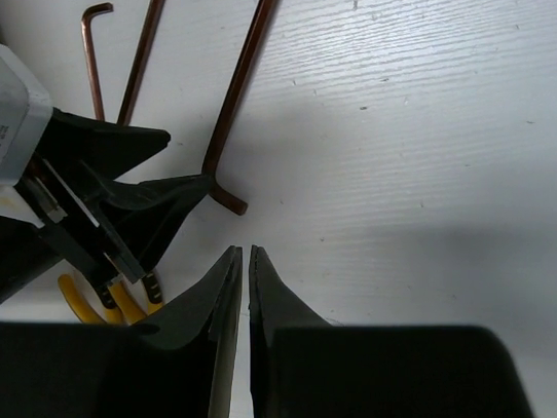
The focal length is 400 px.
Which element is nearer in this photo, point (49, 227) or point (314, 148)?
point (49, 227)

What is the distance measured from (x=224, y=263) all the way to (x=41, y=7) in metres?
0.36

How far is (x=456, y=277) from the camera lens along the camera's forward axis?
0.889ft

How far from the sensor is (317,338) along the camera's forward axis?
0.03 metres

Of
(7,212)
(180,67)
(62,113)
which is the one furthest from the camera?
(180,67)

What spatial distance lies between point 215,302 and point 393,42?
220mm

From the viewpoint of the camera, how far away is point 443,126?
252 millimetres

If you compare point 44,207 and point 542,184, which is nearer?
point 44,207

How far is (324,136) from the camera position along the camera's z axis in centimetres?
28.3

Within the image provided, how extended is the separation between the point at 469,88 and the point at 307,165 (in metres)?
0.11

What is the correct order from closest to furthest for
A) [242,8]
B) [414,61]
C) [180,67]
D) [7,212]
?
[7,212] → [414,61] → [242,8] → [180,67]

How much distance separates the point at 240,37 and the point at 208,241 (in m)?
0.17

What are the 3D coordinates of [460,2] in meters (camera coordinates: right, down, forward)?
(0.104, -0.118, 0.233)

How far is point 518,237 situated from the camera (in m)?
0.25

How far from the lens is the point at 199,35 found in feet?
0.99

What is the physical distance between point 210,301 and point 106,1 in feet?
1.08

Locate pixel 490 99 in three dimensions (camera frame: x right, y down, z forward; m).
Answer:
(0.124, -0.064, 0.239)

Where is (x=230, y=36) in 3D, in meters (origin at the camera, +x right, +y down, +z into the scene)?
(-0.035, -0.126, 0.291)

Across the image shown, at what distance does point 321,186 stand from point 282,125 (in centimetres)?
5.2

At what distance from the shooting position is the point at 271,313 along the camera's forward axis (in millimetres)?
85

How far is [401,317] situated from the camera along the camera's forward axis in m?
0.29

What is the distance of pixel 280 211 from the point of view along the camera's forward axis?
12.23 inches

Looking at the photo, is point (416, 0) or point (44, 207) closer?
point (44, 207)
